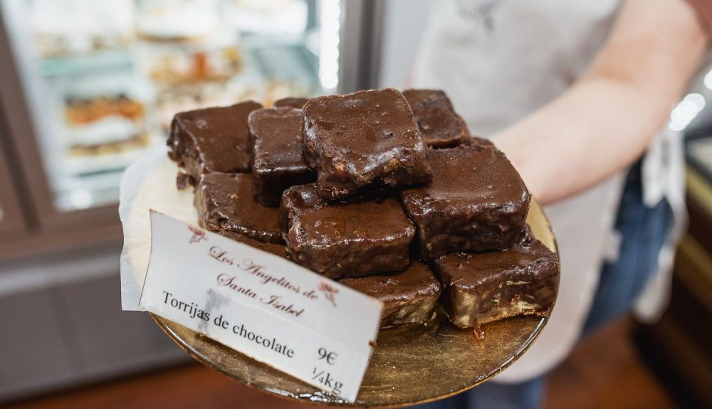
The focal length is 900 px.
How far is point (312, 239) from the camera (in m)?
0.409
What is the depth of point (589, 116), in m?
0.549
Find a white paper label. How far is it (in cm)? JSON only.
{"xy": [262, 305], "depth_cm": 39.3}
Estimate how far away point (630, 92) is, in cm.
56.4
